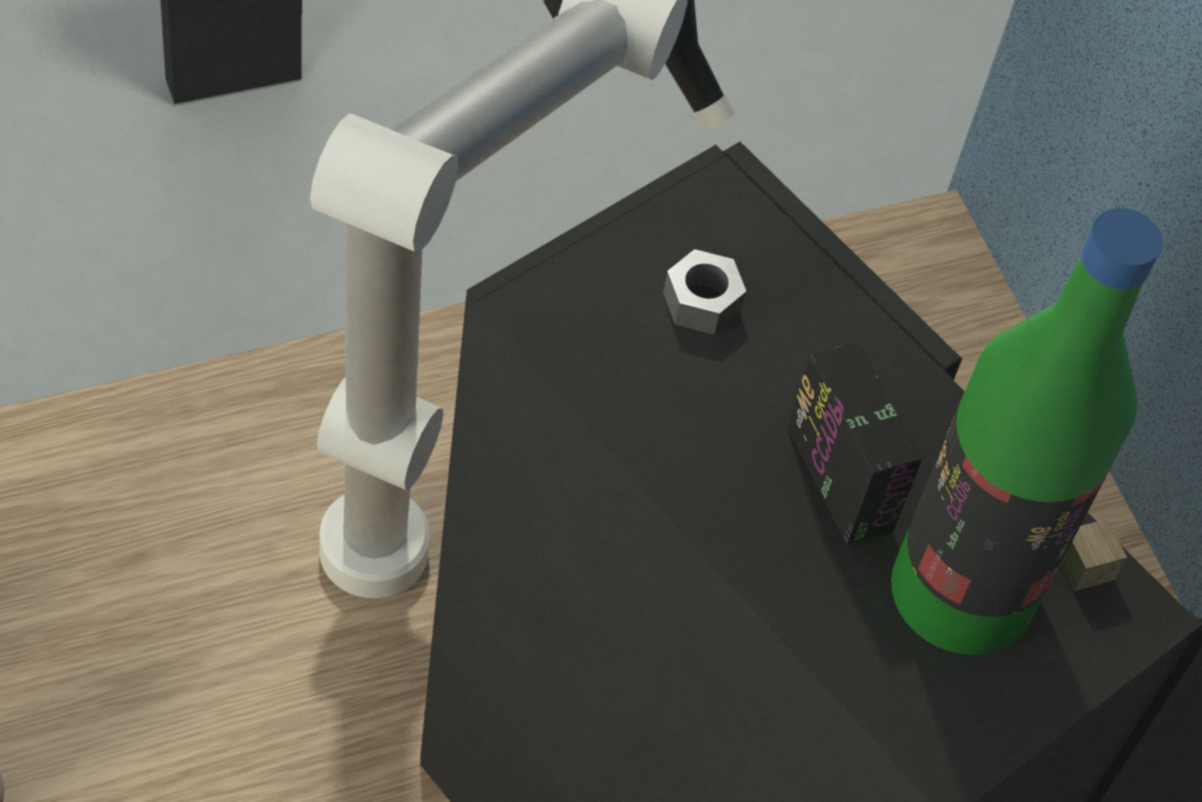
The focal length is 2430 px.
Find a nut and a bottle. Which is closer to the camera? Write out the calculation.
Nut: at (712, 277), depth ≈ 134.8 cm
Bottle: at (1027, 452), depth ≈ 109.0 cm
Depths: 109.0 < 134.8
Closer to the camera: bottle
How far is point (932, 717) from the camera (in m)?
1.220
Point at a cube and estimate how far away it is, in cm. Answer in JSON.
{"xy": [1093, 556], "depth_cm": 125.5}
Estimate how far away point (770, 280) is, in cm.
136.3
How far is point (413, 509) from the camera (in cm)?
190.6
